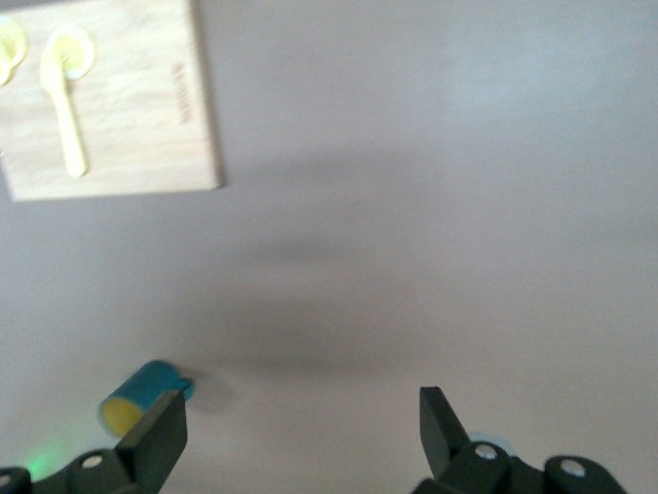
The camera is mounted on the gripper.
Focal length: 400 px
**Question:** What is the distance between the camera and the surface at (402, 38)? I need it in meters. Digits only.
**Answer:** 0.438

**Question:** Tell me the distance from the viewpoint to the surface at (510, 479). I need it in meters. Digits only.
**Answer:** 0.097

**Question:** Estimate the distance between the camera and the surface at (21, 312). I need it in meters. Digits only.
**Answer:** 0.705

**Question:** does the camera sit more than 1.4 m from the surface at (229, 434)
(yes/no)
**Answer:** no

**Question:** Which is nearest the camera out of the surface at (414, 471) and the surface at (66, 410)?
**Answer:** surface at (414, 471)

